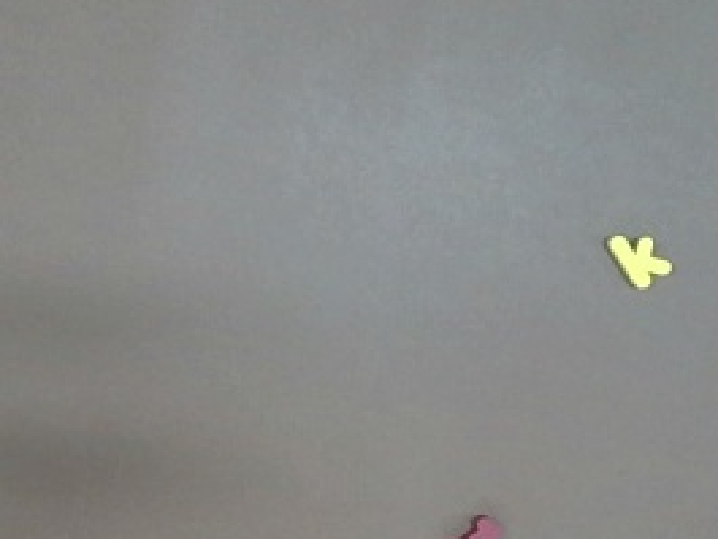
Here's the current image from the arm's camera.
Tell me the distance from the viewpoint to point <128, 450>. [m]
0.579 metres
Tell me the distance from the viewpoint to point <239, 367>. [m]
0.583 metres
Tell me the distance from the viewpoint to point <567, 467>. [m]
0.606 metres
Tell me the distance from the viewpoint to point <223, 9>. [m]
0.573 metres
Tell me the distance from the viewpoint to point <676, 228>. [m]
0.605 metres
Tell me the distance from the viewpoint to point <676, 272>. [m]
0.606 metres
